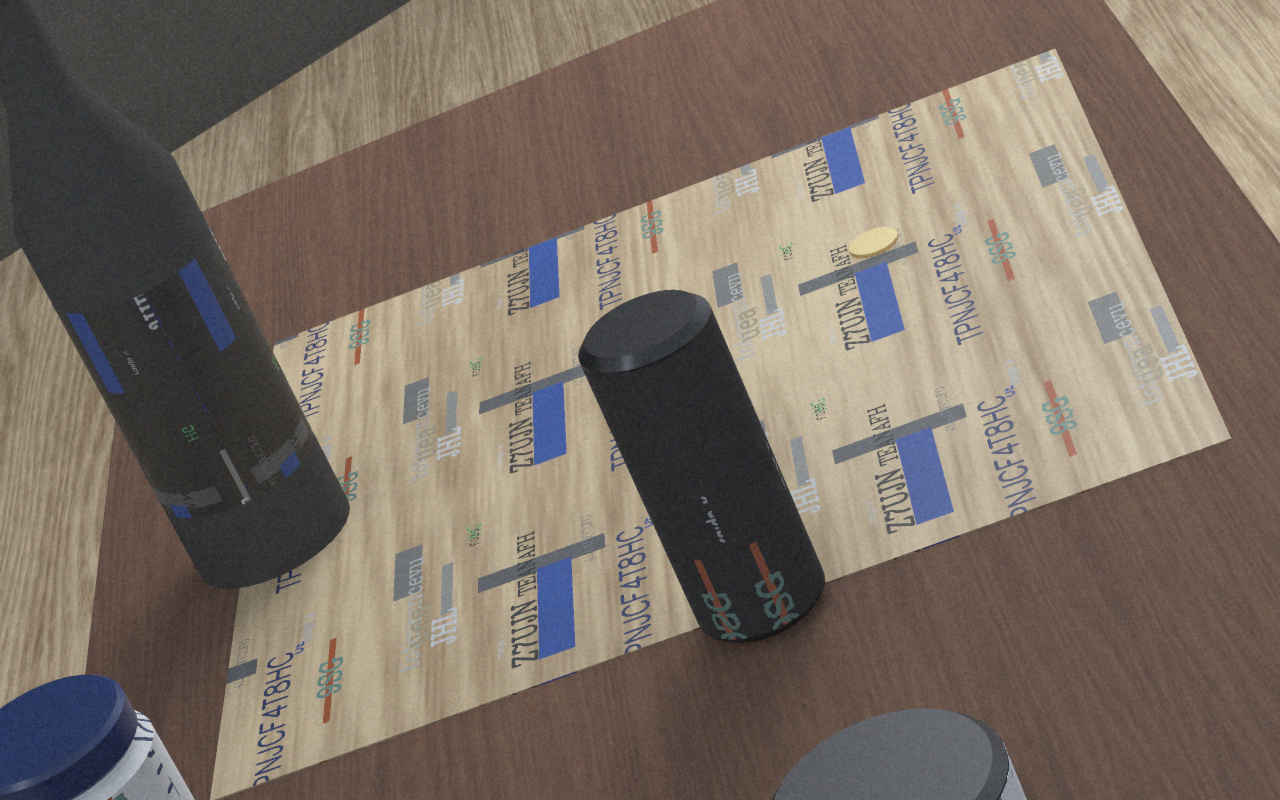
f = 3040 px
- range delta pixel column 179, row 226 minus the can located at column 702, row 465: 0.17 metres
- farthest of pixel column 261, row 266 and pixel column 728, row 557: Pixel column 261, row 266
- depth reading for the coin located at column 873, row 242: 1.42 metres
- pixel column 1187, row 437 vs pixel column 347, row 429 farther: Pixel column 347, row 429
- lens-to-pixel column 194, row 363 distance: 1.31 metres
